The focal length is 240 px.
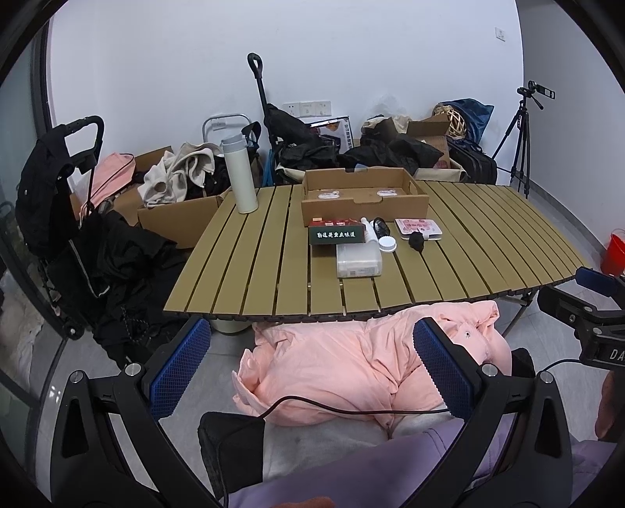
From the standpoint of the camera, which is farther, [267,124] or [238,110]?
[238,110]

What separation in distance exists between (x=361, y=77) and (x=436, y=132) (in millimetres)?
495

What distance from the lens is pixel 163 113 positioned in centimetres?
104.3

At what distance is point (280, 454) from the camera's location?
21.2 cm

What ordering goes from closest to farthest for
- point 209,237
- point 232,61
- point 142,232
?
1. point 209,237
2. point 142,232
3. point 232,61

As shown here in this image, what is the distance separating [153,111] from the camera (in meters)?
1.02

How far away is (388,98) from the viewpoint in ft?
3.38

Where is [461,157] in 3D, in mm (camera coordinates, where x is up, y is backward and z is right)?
(399, -830, 648)

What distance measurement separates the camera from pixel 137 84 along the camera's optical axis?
2.962ft

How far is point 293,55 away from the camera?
36.12 inches

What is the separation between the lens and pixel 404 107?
105.6 centimetres

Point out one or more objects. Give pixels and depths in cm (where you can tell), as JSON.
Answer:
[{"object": "black cable", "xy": [331, 408]}, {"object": "pink jacket", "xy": [351, 363], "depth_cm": 28.9}, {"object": "slatted table", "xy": [242, 250], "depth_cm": 53.0}, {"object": "tall white bottle", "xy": [238, 178], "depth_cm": 59.6}, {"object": "open cardboard tray", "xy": [363, 200]}]

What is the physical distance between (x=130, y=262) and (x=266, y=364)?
0.59 metres

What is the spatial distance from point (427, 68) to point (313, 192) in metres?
1.03

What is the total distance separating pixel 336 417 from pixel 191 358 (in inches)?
9.29

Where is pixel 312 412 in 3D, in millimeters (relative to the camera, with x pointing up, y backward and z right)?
(-196, -244, 3)

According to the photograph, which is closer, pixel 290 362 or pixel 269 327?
pixel 290 362

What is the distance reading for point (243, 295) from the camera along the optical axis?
1.387ft
